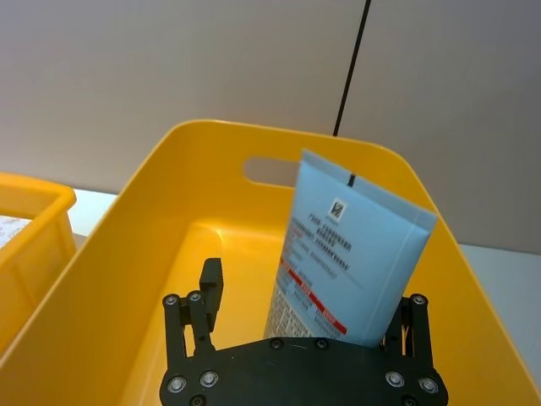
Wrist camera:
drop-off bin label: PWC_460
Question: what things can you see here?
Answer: there's a light blue tube, a big yellow bin, part of another yellow bin on the left, a black gripper and a pale wall behind them.

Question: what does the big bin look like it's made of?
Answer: it looks like it's made of smooth plastic.

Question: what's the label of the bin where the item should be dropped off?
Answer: the drop-off bin label is PWC_460.

Question: What depth does the camera see the tube near 347,255 at?
Answer: approx. 123 millimeters

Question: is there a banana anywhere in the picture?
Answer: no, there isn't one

